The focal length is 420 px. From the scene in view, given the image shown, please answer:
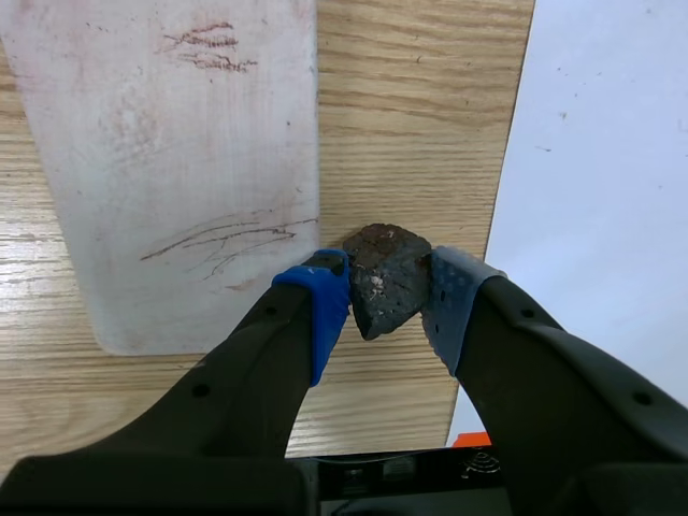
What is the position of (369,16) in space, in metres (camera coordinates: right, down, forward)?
(0.005, -0.057, 0.096)

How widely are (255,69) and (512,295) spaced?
0.08 metres

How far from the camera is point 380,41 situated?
98 mm

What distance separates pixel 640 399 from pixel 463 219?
0.06 m

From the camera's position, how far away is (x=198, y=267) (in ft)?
0.34

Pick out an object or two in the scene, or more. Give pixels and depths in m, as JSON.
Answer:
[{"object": "paper", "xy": [603, 161], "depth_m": 0.117}, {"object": "mineral", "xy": [385, 275], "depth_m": 0.124}, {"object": "plate", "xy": [183, 161], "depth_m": 0.092}]

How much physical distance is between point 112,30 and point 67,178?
0.03 meters

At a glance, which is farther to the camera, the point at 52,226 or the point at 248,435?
the point at 52,226

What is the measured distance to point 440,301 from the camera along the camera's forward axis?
127 millimetres

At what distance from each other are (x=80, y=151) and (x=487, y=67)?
9.5cm

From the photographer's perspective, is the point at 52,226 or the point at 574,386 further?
the point at 52,226

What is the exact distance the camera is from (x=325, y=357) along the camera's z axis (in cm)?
12.5

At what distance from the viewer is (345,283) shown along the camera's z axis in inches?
5.02

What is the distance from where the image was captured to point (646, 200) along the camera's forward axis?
0.407 feet

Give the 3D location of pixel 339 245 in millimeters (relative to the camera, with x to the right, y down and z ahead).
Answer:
(-2, -6, 120)

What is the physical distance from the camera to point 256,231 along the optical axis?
101 mm

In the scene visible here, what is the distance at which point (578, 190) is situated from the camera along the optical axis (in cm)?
12.0
